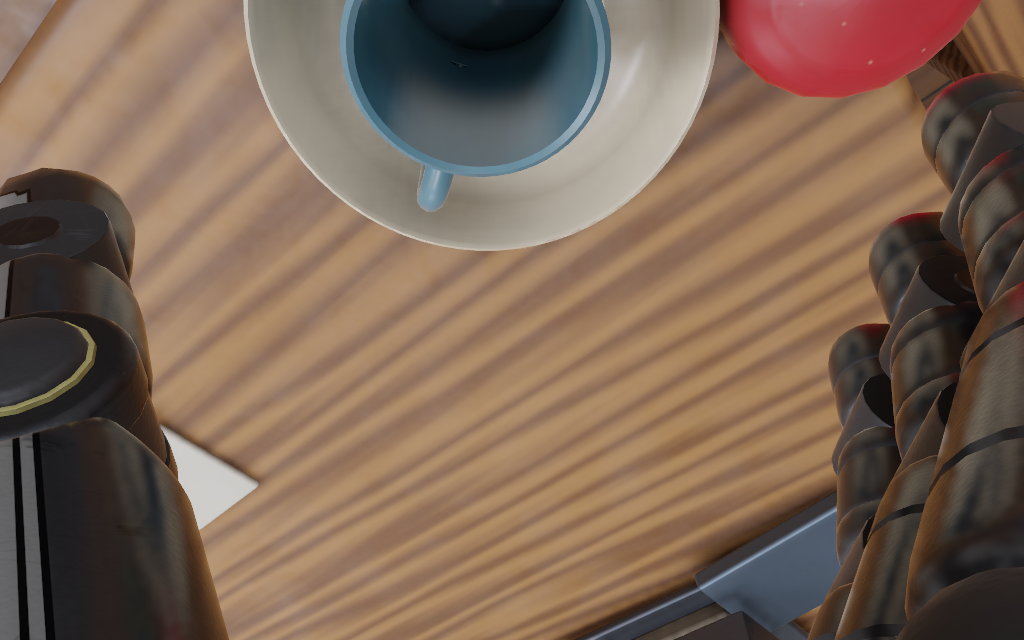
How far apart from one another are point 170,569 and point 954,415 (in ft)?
0.275

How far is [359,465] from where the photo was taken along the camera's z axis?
0.484m

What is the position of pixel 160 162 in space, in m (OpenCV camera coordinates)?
(-0.171, -0.077, 0.353)

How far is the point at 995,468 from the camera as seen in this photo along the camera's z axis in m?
0.058

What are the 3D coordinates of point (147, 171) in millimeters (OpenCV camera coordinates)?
(-179, -73, 356)

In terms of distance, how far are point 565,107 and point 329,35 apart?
11.8cm

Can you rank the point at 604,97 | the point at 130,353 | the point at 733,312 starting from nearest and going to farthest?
the point at 130,353 < the point at 604,97 < the point at 733,312

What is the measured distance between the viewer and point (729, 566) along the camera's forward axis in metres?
0.517

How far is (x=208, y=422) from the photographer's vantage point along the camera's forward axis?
45.9cm

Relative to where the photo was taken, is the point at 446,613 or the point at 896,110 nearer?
the point at 896,110

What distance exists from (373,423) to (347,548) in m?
0.134

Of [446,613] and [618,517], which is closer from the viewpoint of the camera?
[618,517]

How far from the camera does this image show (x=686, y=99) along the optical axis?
0.288 m

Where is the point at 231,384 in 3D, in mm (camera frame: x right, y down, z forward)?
(-170, 39, 440)

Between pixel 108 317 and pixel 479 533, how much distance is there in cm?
44.4

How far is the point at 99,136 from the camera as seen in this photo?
34.5 cm

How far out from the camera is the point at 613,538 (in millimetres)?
532

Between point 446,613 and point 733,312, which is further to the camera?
point 446,613

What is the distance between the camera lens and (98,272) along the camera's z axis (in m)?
0.122

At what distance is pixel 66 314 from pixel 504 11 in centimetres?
23.8

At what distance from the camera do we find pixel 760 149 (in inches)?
13.78

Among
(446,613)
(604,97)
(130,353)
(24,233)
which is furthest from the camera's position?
(446,613)

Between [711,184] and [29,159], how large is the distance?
33.4 centimetres
